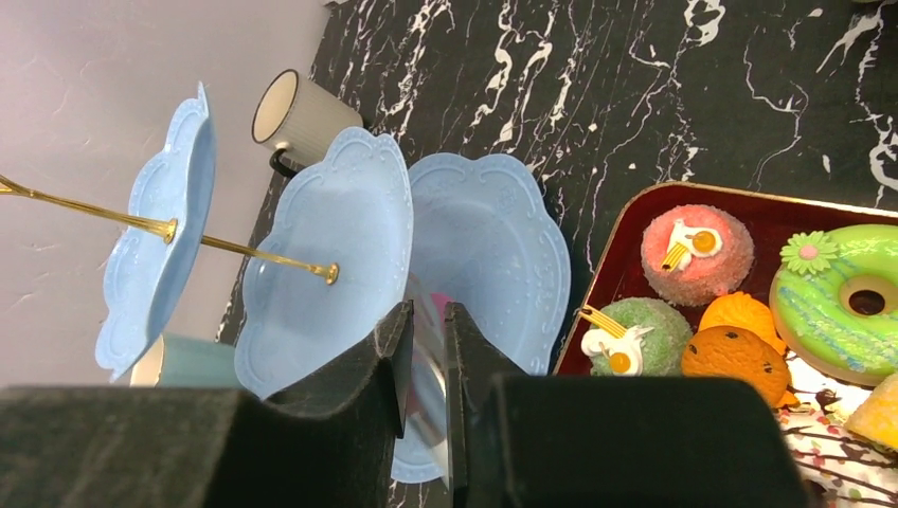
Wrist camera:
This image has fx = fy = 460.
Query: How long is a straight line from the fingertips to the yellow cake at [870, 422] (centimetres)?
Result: 16.5cm
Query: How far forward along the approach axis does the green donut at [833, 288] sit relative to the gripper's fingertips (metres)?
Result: 0.031m
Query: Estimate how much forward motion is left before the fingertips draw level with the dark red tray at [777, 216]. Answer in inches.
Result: 3.2in
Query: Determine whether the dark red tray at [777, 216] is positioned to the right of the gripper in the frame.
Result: yes
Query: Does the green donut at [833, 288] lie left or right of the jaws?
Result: right
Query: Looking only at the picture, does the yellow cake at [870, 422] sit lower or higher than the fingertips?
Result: lower
